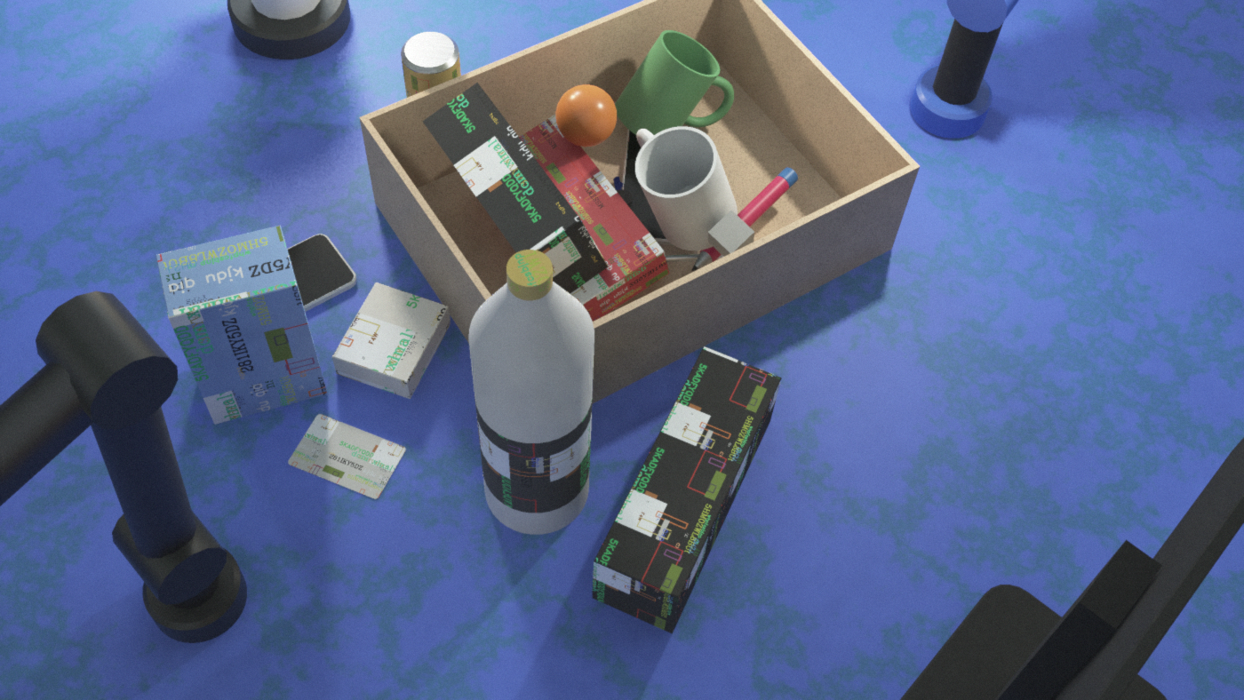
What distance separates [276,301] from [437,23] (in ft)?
1.639

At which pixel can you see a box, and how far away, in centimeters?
[514,186], 113.3 centimeters

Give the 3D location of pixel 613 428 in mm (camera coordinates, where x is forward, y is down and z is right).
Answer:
(1166, 69, -7)

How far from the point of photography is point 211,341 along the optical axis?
105.8 cm

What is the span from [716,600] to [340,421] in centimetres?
35.8

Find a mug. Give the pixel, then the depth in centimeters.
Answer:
[680,172], 123.5 centimeters

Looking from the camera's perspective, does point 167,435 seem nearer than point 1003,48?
Yes

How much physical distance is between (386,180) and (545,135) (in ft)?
0.525

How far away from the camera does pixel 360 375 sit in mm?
1171

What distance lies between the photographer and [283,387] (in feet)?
3.749

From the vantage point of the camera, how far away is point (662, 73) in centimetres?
126.0

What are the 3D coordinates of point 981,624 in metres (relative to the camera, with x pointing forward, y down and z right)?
(1.069, 0.220, 0.287)

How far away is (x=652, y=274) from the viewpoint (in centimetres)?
121.3

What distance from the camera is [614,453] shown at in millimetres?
1153

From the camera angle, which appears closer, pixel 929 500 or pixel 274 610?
pixel 274 610

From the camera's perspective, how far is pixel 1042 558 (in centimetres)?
111.4

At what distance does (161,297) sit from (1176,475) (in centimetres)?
91.8

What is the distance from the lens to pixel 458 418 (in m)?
1.166

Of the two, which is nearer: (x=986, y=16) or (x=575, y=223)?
(x=575, y=223)
